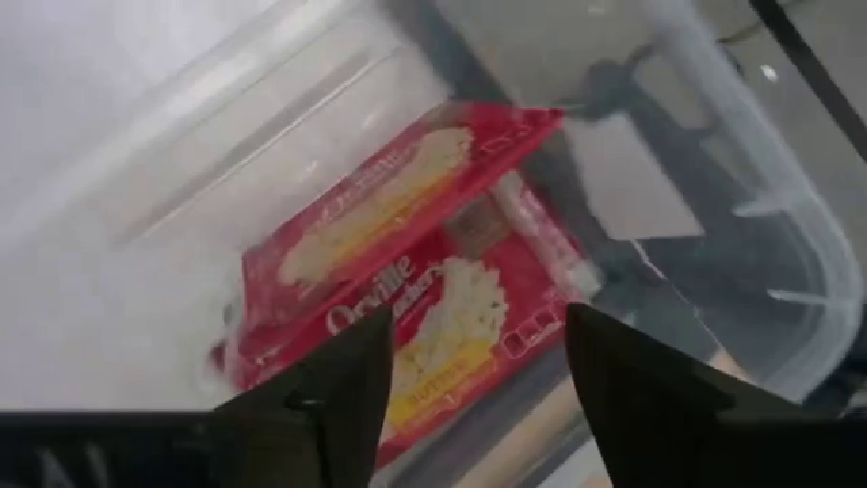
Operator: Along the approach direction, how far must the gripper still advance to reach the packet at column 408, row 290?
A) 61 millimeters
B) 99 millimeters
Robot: B
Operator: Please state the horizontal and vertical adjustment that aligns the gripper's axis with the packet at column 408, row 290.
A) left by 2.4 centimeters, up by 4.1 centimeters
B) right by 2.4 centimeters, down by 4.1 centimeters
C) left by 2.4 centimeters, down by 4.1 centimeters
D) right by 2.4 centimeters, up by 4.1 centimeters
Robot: C
